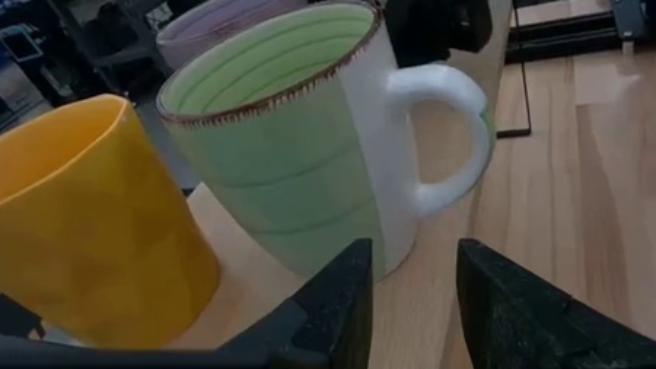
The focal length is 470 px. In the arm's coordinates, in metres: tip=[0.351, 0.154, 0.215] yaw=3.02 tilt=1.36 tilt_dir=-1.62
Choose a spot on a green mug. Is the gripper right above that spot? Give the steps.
Green mug: at (296, 134)
Going straight down, the gripper lands: below the image
Error right in the image ~ -0.031 m
Error up in the image ~ 0.049 m
Image right, in the arm's axes = (cos(yaw), sin(yaw)) = (cos(3.02), sin(3.02)) = (-0.993, 0.121)
Image up, in the arm's axes = (-sin(yaw), cos(yaw)) = (-0.121, -0.993)
Move = error right * image right + error up * image up = -0.031 * (-0.993, 0.121) + 0.049 * (-0.121, -0.993) = (0.025, -0.052) m
New position = tip + move = (0.351, 0.154) + (0.025, -0.052) = (0.376, 0.102) m
Distance to move = sqrt(0.025**2 + (-0.052)**2) = 0.058 m
Lined up (within 0.02 m)? 0.058 >= 0.02, so no
